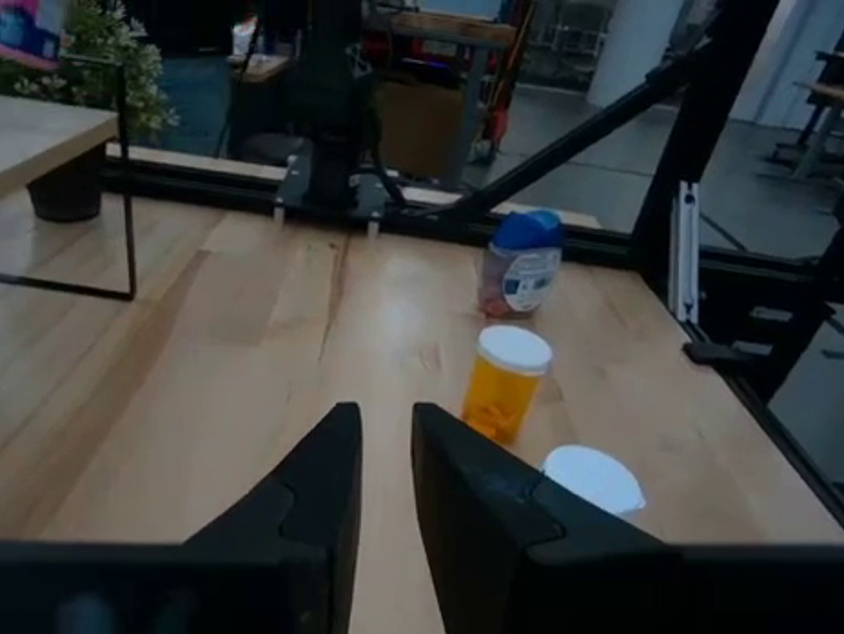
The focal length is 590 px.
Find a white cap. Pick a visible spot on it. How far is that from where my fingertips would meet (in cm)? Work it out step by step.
Where the fingertips would meet: at (394, 436), depth ~ 11.0 cm
White cap: at (510, 346), depth ~ 36.5 cm
Ahead = object depth - fingertip depth = 36.5 - 11.0 = 25.5 cm
Right of the fingertips ~ 9.6 cm
Down from the fingertips ~ -1.1 cm
Distance = sqrt(ahead**2 + right**2 + down**2) = sqrt(25.5**2 + 9.6**2 + (-1.1)**2) = 27.3 cm
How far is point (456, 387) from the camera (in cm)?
43.6
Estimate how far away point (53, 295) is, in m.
0.472
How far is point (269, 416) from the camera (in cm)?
38.1
